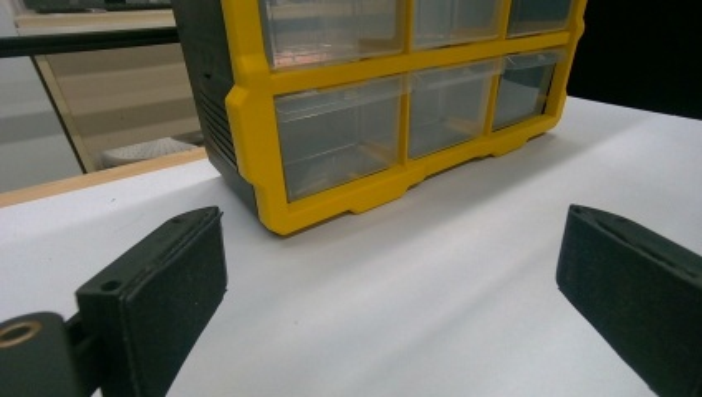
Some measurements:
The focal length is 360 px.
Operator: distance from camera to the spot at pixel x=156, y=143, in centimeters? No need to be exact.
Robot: Approx. 130cm
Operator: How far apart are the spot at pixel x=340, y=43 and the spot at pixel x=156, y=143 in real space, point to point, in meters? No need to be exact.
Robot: Approx. 1.27m
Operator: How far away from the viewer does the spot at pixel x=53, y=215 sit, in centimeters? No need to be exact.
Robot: Approx. 31cm
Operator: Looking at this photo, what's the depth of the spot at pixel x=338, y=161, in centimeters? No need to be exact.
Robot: Approx. 28cm
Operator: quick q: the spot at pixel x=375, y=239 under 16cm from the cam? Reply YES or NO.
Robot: NO
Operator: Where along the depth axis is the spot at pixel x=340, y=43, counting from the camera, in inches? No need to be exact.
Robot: Approx. 10in
